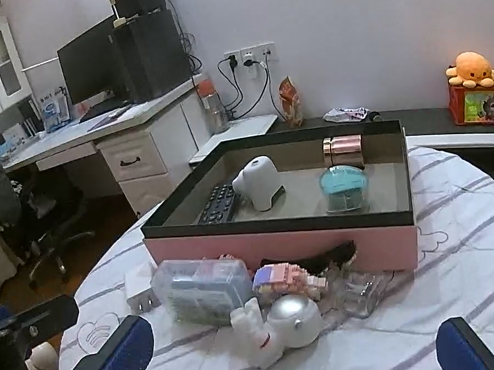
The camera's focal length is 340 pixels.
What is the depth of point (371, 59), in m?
1.309
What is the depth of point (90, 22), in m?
1.413
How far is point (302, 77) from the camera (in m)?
1.435
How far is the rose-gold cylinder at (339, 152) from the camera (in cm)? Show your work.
Physical size ≈ 5.1 cm
Edge pixels: (323, 154), (361, 151)
Size in pixels = √((361 - 323)² + (154 - 151)²) = 38 px
Distance = focal length · physical size / size in pixels = 340 · 5.1 / 38 = 45.6 cm
